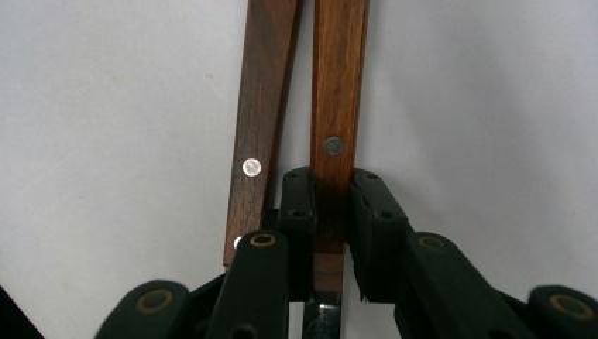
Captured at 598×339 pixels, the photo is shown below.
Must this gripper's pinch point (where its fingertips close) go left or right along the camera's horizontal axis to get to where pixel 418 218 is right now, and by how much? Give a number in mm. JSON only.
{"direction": "right", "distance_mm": 33}

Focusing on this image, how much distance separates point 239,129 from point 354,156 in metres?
0.036

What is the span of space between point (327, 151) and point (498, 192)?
67 mm

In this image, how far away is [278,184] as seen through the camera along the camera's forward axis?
0.317 ft

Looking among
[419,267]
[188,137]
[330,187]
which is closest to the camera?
[419,267]

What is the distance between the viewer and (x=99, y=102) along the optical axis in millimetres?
104

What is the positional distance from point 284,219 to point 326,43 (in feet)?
0.144

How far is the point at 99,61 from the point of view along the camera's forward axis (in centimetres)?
10.2

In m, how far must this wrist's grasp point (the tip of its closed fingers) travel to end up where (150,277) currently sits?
0.074

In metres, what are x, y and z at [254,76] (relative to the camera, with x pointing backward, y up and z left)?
(-0.091, 0.027, 0.013)

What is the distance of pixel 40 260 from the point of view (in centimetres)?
11.6

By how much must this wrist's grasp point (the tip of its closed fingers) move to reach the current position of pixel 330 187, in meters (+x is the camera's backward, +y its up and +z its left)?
(0.028, 0.002, 0.000)

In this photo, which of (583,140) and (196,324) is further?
(583,140)

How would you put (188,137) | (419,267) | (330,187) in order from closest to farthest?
(419,267) → (330,187) → (188,137)

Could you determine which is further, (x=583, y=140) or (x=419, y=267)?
(x=583, y=140)

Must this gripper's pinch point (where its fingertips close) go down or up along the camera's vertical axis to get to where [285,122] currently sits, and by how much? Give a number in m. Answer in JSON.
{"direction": "up", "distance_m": 0.022}

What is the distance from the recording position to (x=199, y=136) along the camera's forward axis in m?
0.105

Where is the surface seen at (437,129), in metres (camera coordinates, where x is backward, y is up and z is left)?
(-0.102, 0.013, -0.046)

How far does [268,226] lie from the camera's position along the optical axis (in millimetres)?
91

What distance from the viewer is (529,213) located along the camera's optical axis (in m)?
0.106

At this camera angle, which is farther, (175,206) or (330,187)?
(175,206)

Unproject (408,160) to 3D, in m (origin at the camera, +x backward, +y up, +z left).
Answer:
(-0.104, 0.003, -0.037)

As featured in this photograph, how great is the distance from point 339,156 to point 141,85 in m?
0.071

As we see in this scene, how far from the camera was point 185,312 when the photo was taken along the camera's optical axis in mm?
55

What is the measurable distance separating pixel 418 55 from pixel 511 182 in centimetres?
5.4

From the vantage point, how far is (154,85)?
0.103 m

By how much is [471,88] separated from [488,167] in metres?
0.027
